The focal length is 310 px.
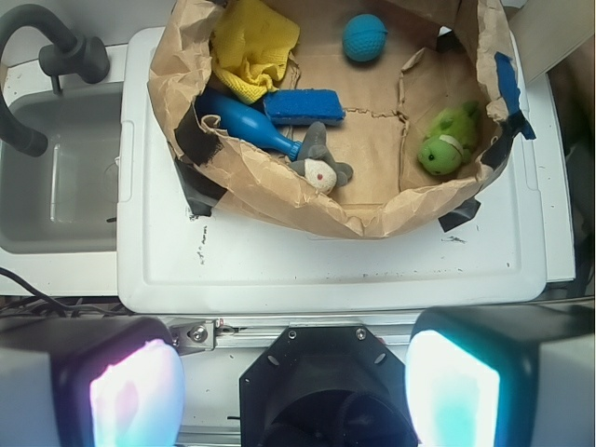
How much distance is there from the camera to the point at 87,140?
1.241 ft

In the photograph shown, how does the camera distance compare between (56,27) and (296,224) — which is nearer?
(296,224)

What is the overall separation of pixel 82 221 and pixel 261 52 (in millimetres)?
288

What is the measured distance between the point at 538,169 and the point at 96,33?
1.616 ft

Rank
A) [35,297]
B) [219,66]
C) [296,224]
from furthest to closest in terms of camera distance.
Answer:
[35,297] > [219,66] > [296,224]

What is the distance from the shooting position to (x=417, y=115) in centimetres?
28.8

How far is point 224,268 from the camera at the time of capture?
11.30 inches

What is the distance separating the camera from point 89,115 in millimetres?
356

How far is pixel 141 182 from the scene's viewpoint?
0.973ft

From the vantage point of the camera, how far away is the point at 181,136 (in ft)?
0.57

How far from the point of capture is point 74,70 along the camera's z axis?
0.31 meters

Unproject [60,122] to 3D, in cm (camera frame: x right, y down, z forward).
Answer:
(-28.0, -13.2, 36.6)

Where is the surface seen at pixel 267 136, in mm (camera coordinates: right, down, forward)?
(-14, -79, 267)

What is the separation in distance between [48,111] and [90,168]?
0.266ft

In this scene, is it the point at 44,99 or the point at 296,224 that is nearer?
the point at 296,224

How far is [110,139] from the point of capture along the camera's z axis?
0.37 meters

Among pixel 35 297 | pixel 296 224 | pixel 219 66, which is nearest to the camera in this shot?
pixel 296 224

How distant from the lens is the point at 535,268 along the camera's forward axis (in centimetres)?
27.4

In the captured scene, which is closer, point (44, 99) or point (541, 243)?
point (541, 243)

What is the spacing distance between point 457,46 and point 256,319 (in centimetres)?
32.1

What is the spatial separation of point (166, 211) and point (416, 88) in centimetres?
26.9

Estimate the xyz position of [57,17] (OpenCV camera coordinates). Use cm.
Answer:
(-21.6, -20.1, 26.2)

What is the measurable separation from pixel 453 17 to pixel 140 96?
298 millimetres
